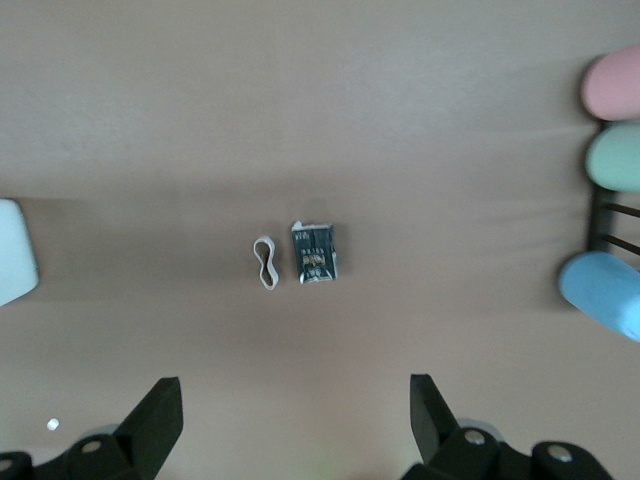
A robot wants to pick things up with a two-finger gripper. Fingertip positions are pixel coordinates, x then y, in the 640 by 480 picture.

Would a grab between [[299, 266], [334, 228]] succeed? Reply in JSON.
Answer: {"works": false, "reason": "too_narrow"}

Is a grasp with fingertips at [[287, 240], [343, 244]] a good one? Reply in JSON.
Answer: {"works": true}

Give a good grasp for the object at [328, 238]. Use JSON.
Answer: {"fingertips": [[290, 249], [343, 246]]}

